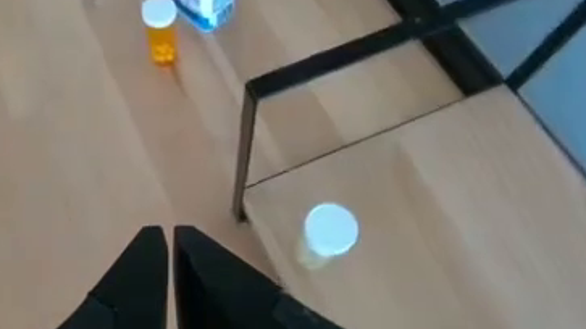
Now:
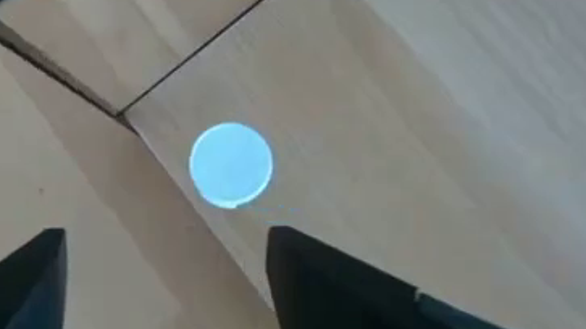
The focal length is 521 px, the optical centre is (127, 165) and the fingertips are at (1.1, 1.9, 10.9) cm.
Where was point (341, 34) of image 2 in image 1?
[395, 182]
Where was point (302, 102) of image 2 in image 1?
[363, 216]
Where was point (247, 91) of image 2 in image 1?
[328, 199]
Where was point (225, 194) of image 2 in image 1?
[331, 242]
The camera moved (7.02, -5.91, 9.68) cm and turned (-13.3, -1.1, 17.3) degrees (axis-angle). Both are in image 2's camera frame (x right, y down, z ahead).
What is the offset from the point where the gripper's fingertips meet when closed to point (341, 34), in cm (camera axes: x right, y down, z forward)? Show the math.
Match in image 1: (395, 182)
Lens distortion: small
Without the rotation = (395, 182) rotated by (13.3, 1.1, -17.3) degrees = (392, -26)
Parallax in y = -26 - 34 = -60 px
Pixels from centre = -26 - 165 = -191 px
Depth = (focal length * move down - pixels from centre * move ahead) / parallax = (521 * (-5.91) - (-191) * 9.68) / (-60) = (-3079.11 - (-1848.88)) / (-60) = -1230.23 / (-60) = 20.5 cm
Right of the camera = (x - centre x) * depth / focal length = (341 - 127) * 20.5 / 521 = 8.4 cm
Down from the camera = (y - centre y) * depth / focal length = (34 - 165) * 20.5 / 521 = -5.2 cm
Offset = (right, down, depth) - fingertips = (8.4, -5.2, 20.5) - (1.1, 1.9, 10.9) = (7.3, -7.1, 9.6) cm
If I closed now, would that point be between the fingertips? no
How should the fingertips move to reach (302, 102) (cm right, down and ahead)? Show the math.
Match in image 1: (363, 216)
Lens distortion: small
Without the rotation = (363, 216) rotated by (13.3, 1.1, -17.3) degrees = (366, 20)
Parallax in y = 20 - 102 = -82 px
Pixels from centre = 20 - 165 = -145 px
Depth = (focal length * move down - pixels from centre * move ahead) / parallax = (521 * (-5.91) - (-145) * 9.68) / (-82) = (-3079.11 - (-1403.6)) / (-82) = -1675.51 / (-82) = 20.4 cm
Right of the camera = (x - centre x) * depth / focal length = (302 - 127) * 20.4 / 521 = 6.9 cm
Down from the camera = (y - centre y) * depth / focal length = (102 - 165) * 20.4 / 521 = -2.5 cm
Offset = (right, down, depth) - fingertips = (6.9, -2.5, 20.4) - (1.1, 1.9, 10.9) = (5.8, -4.4, 9.5) cm
If I closed now, would that point be between the fingertips? no
